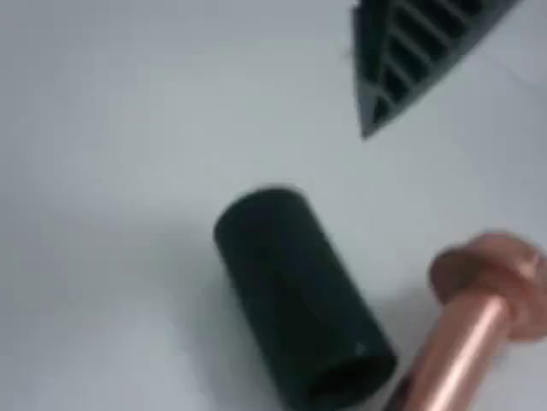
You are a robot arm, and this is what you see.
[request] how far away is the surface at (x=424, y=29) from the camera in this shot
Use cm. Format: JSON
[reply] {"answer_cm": 6.2}
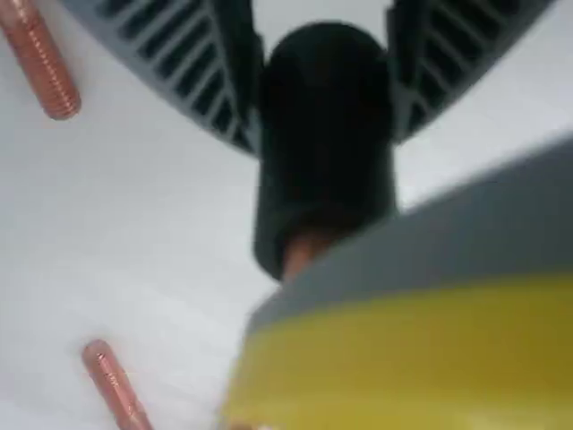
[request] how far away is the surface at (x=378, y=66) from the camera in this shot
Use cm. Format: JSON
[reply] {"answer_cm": 8.5}
